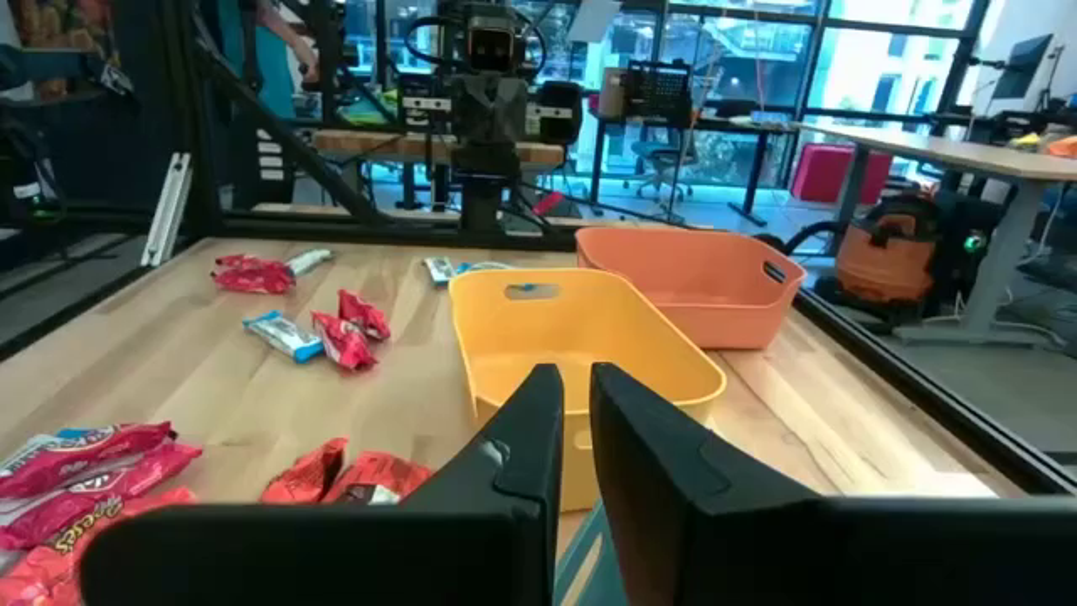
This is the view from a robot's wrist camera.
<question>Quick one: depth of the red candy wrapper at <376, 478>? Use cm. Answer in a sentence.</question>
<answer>It's roughly 30.0 centimetres from the lens.</answer>
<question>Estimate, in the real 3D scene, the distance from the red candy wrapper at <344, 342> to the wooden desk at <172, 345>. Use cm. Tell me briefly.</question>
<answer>Close to 13.7 centimetres.</answer>
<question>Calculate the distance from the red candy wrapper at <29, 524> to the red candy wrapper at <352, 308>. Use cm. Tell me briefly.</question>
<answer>About 27.1 centimetres, straight-line.</answer>
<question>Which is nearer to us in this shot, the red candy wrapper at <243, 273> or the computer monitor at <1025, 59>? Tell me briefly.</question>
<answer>Should be the red candy wrapper.</answer>
